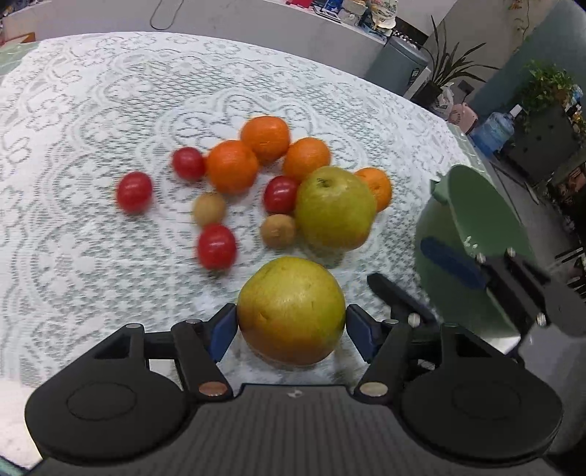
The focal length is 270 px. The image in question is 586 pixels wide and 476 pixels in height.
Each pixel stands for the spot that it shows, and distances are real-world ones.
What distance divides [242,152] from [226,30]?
141.0cm

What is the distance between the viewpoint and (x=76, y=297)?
14.0 cm

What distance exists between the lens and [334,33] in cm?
115.4

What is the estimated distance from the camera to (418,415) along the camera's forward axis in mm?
48

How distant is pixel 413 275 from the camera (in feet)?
0.86

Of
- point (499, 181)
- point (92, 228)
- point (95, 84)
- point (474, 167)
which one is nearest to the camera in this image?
point (92, 228)

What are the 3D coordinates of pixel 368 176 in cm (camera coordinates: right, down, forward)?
(7.1, -6.5, 24.8)

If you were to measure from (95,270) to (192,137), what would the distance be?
6.05 inches

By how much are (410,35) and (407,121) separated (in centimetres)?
161.9

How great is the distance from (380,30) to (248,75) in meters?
1.52

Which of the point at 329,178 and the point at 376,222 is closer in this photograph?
the point at 329,178

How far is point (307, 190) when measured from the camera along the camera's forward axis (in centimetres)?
19.0

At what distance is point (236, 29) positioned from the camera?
1.08 meters

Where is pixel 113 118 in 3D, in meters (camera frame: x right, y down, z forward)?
(-0.187, -0.131, 0.214)

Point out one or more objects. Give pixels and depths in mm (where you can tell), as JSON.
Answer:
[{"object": "big yellow-green apple", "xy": [291, 309], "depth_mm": 118}, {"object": "green bowl", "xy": [476, 227], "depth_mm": 309}, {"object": "lace-covered tabletop", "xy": [92, 110]}]

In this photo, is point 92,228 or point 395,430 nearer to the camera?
point 395,430

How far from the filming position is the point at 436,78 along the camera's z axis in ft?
4.88

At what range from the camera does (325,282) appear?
0.13 m
